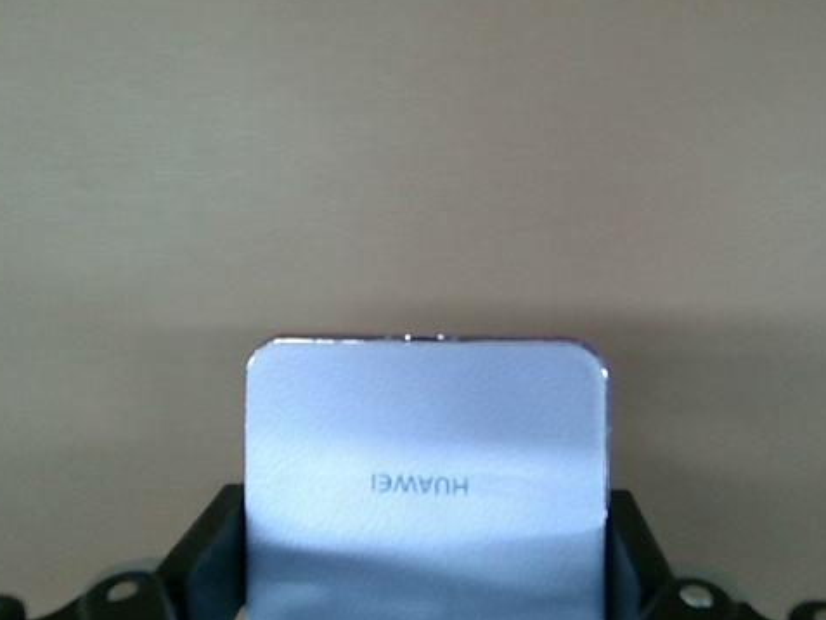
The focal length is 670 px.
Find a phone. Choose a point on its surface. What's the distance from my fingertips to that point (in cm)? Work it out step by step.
Where the fingertips would meet: pixel (434, 513), depth ≈ 16.4 cm
Phone: pixel (426, 475), depth ≈ 13.5 cm
Forward = object depth - fingertip depth = 13.5 - 16.4 = -2.9 cm
Right of the fingertips ≈ 0.0 cm
Down from the fingertips ≈ -1.8 cm
Distance = sqrt(forward^2 + right^2 + down^2) = sqrt((-2.9)^2 + 0.0^2 + (-1.8)^2) = 3.4 cm
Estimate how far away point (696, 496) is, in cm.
21.6
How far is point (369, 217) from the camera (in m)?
0.209
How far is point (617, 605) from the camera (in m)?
0.129
